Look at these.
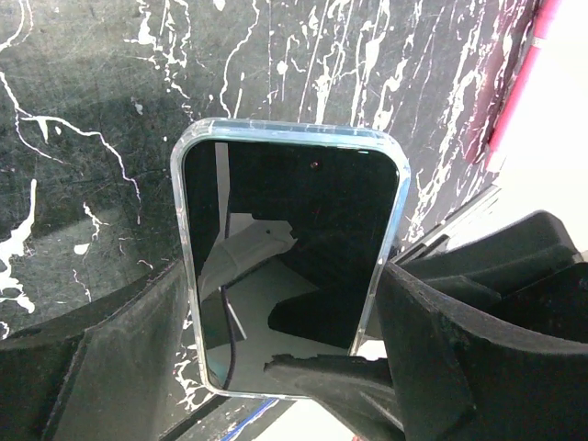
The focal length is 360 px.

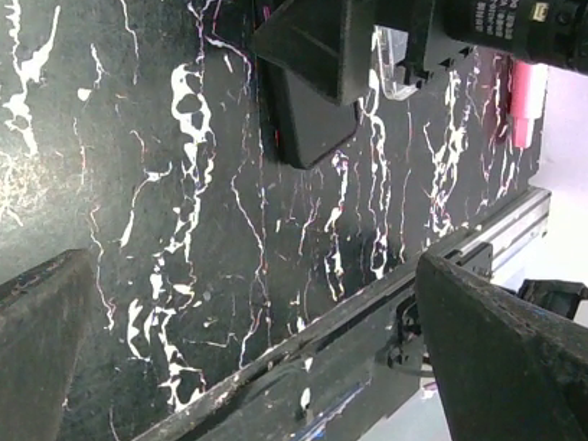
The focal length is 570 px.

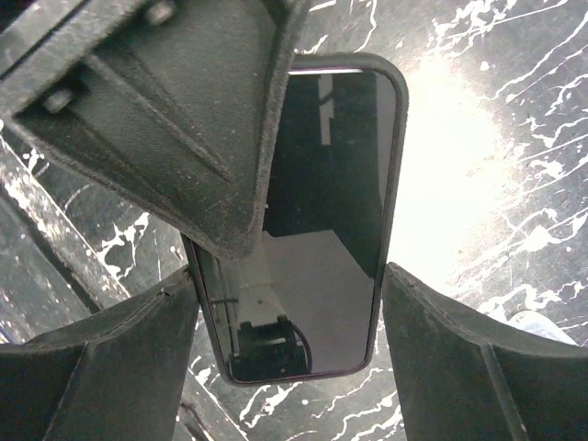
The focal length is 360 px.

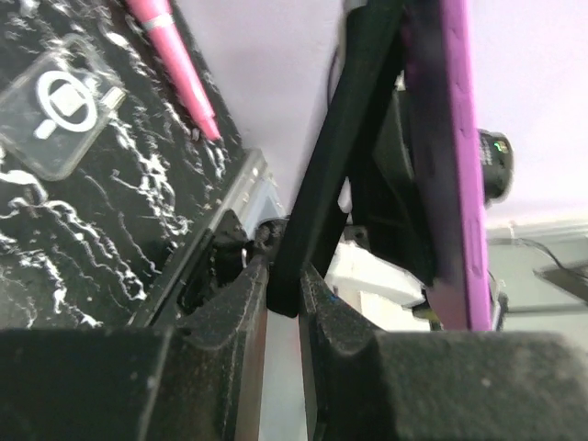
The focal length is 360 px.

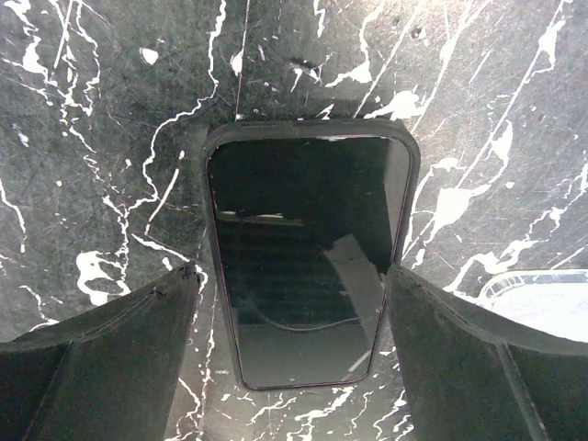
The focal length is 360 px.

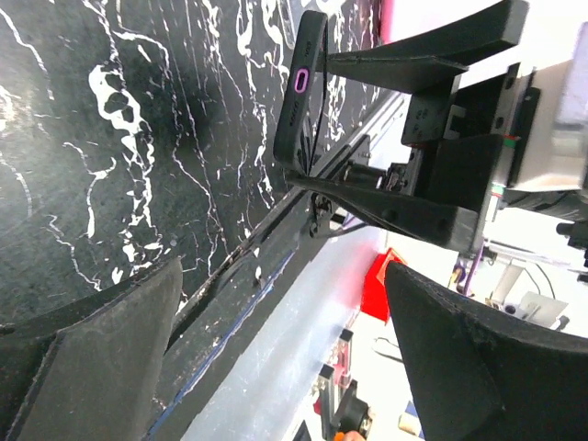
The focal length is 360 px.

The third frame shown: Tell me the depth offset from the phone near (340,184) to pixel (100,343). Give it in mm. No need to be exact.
-51 mm.
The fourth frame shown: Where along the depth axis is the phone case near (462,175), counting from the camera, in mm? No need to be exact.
112 mm.
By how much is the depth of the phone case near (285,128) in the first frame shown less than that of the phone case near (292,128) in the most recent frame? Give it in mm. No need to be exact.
57 mm.
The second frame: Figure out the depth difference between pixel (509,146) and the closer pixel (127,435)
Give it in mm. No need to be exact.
345 mm.
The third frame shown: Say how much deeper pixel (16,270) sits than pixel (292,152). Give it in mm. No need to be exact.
145 mm.
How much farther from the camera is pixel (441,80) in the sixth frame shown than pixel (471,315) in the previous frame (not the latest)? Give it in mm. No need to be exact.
132 mm.
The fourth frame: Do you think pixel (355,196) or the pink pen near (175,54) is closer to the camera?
Pixel (355,196).
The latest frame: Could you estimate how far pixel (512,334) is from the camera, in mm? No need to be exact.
74 mm.
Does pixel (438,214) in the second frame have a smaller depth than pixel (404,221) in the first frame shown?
No.
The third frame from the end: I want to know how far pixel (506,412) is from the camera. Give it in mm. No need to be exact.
29 mm.
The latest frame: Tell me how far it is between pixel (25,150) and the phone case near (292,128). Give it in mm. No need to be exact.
132 mm.
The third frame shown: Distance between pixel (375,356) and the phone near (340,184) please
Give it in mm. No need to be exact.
179 mm.
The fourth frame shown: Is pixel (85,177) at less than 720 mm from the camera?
Yes.
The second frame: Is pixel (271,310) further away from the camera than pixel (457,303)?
Yes.
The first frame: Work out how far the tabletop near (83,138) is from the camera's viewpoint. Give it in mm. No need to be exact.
143 mm.
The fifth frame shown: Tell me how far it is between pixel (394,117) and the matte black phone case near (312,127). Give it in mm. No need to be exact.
29 mm.
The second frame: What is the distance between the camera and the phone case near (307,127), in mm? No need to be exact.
359 mm.
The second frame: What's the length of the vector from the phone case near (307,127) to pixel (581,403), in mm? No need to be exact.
295 mm.
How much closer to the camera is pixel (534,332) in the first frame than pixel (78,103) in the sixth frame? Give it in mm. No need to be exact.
116 mm.
